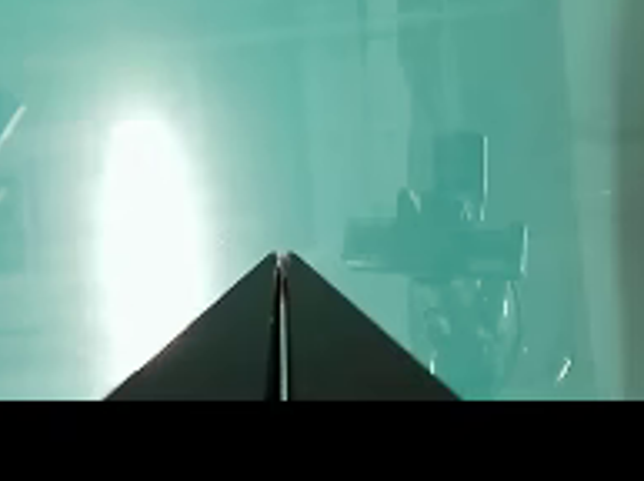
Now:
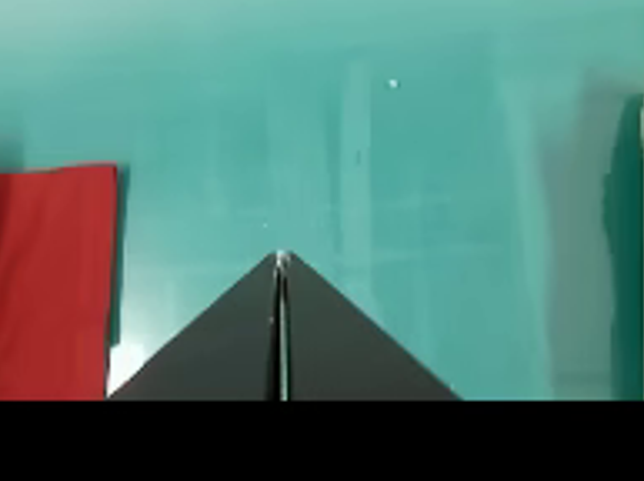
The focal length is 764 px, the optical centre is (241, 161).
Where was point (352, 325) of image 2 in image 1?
on the gripper
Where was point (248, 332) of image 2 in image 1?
on the gripper
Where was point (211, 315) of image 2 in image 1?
on the gripper
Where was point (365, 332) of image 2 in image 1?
on the gripper
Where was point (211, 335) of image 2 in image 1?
on the gripper
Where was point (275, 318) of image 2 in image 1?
on the gripper
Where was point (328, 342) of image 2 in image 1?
on the gripper
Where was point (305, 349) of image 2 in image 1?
on the gripper
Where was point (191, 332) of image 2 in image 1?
on the gripper
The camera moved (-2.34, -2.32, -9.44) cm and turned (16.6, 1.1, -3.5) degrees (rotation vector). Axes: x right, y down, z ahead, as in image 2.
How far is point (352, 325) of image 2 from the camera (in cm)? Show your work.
Match in image 1: it moves with the camera, so can't triangulate
Depth ≈ 12.7 cm
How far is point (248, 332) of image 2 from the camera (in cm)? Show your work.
Match in image 1: it moves with the camera, so can't triangulate
Depth ≈ 12.6 cm
